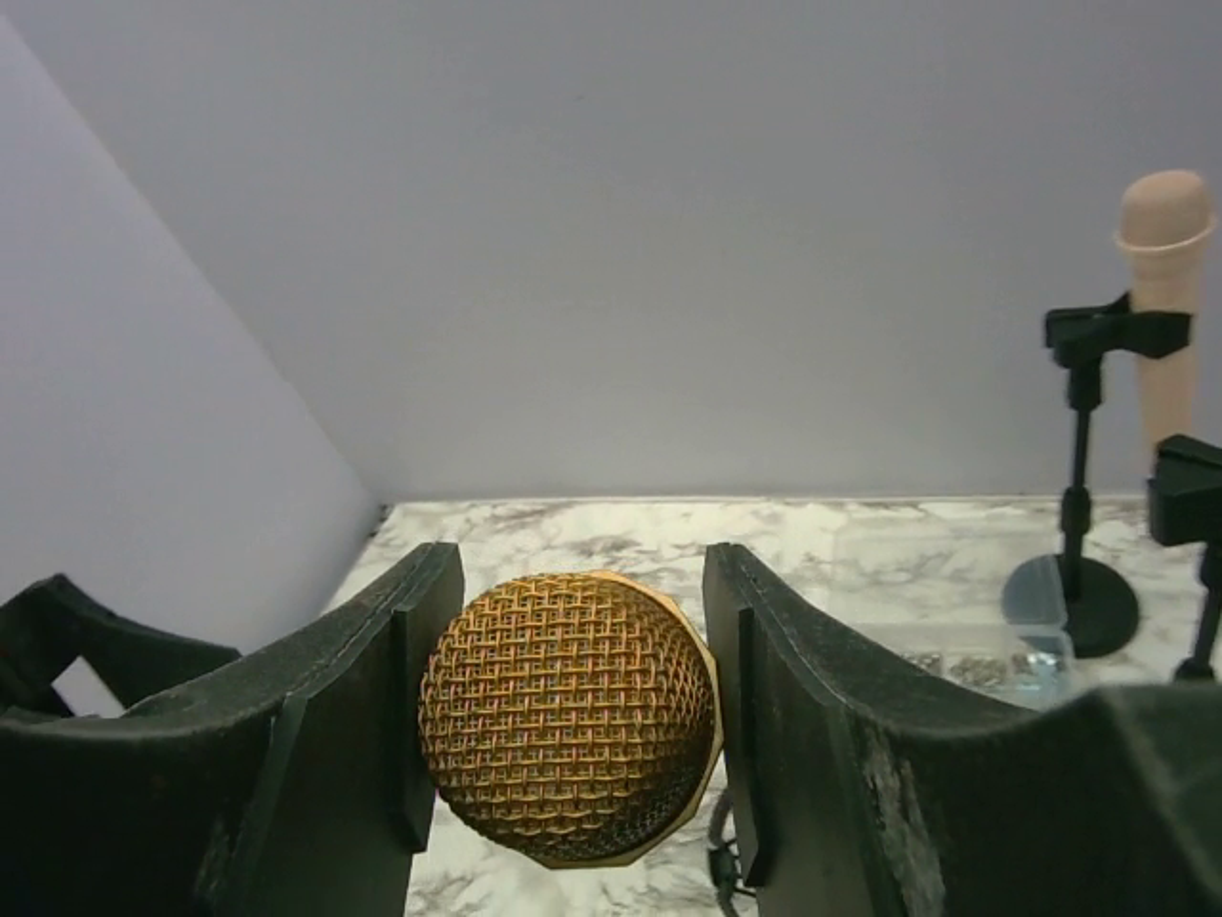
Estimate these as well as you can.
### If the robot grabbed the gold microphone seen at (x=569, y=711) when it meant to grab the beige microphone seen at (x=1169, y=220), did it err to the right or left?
left

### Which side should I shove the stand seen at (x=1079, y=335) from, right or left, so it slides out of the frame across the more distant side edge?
right

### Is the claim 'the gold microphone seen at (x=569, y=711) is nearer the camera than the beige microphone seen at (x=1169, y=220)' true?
yes

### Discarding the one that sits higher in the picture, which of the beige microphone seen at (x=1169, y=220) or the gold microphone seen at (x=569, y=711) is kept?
the gold microphone

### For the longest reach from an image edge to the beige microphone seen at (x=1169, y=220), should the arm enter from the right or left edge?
left

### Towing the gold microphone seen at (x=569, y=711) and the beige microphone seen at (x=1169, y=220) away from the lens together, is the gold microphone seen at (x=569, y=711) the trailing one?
yes

